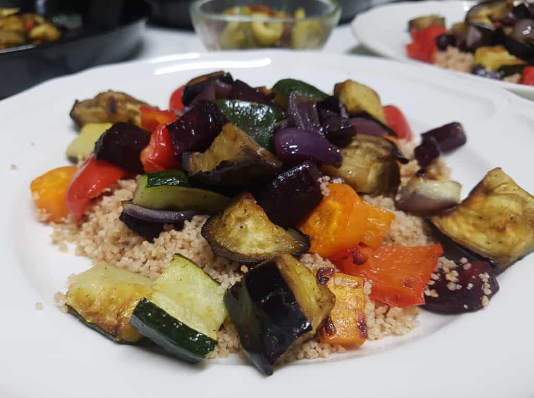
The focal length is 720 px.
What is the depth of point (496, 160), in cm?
35.2
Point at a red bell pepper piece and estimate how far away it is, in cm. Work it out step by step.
Position in the image: (392, 271)
Edge pixels: (330, 259), (429, 275)
Apparent size = sqrt((429 - 330)**2 + (275 - 259)**2) = 100 px
True size ~ 4.1 cm
Distance from the camera = focal length * true size / apparent size = 720 * 4.1 / 100 = 29.5 cm
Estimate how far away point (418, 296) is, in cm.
28.2
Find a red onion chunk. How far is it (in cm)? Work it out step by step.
Position in the image: (156, 214)
Edge pixels: (123, 209), (191, 218)
Apparent size = sqrt((191 - 123)**2 + (218 - 209)**2) = 69 px
True size ~ 2.9 cm
Distance from the camera = focal length * true size / apparent size = 720 * 2.9 / 69 = 30.3 cm
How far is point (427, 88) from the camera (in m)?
0.418
